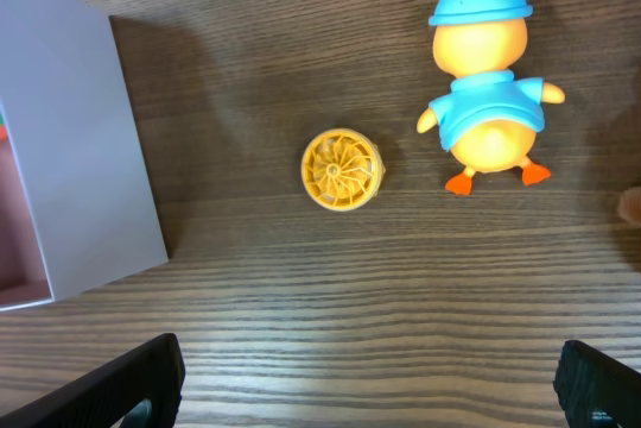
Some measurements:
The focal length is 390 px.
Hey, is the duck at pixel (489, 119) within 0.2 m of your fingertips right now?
yes

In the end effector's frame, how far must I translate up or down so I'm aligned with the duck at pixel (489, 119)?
up: 0.03 m

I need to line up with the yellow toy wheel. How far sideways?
left: 0.02 m

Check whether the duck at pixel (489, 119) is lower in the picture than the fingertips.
no

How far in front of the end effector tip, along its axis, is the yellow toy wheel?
around 0.16 m

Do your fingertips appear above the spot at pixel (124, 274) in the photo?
no

